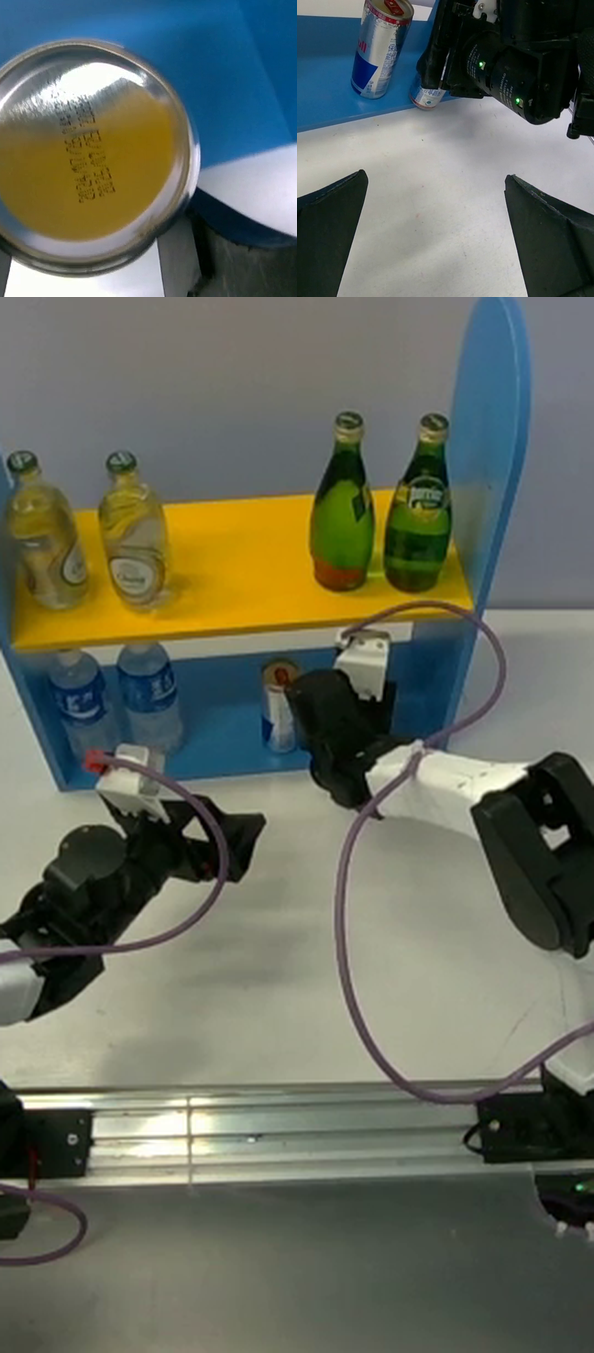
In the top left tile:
The silver aluminium drink can at pixel column 80, row 153 lies roughly 0.060 m from the fingertips.
